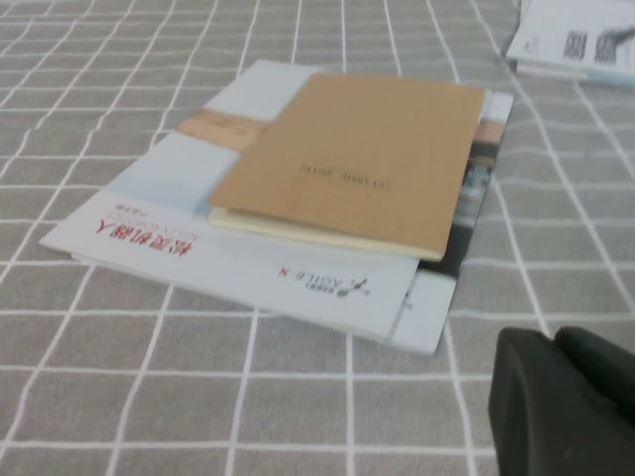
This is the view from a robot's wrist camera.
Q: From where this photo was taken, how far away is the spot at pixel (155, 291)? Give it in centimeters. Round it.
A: Roughly 33 centimeters
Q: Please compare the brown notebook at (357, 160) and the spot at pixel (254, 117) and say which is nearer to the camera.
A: The brown notebook at (357, 160)
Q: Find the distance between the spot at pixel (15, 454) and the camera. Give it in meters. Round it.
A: Roughly 0.25 meters
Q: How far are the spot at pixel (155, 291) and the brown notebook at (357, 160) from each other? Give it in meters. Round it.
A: Roughly 0.15 meters
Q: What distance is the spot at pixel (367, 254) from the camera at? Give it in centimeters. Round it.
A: Roughly 33 centimeters
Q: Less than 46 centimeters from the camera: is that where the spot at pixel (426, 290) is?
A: Yes
